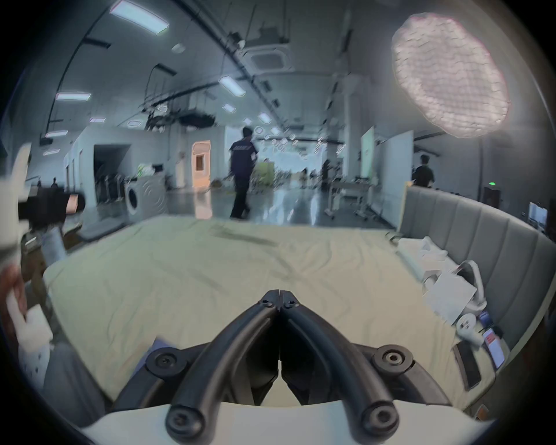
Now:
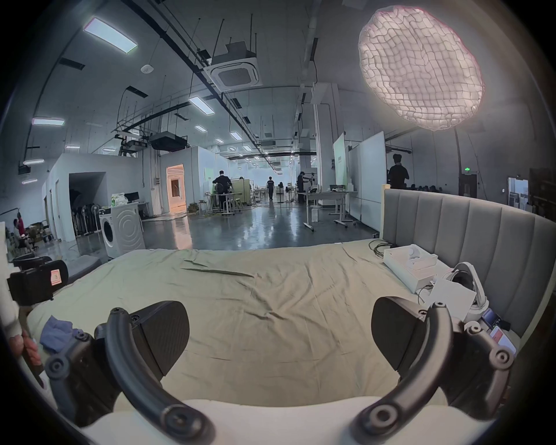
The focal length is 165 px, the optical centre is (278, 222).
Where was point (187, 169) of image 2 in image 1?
[213, 147]
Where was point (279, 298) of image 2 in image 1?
[301, 265]
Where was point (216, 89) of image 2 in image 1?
[247, 72]
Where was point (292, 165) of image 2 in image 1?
[319, 152]
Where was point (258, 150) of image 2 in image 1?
[285, 134]
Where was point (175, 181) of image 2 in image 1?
[200, 157]
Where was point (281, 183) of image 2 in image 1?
[305, 169]
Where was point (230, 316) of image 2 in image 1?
[256, 274]
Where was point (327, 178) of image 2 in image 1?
[352, 168]
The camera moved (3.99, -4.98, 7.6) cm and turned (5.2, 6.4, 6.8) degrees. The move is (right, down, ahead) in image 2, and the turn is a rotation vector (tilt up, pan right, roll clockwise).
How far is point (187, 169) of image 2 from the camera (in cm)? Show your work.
Same point in image 1: (213, 147)
Lens distortion: too large to triangulate
Depth ≈ 640.5 cm
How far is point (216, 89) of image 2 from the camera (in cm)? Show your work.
Same point in image 1: (247, 72)
Lens distortion: too large to triangulate
Depth ≈ 338.5 cm
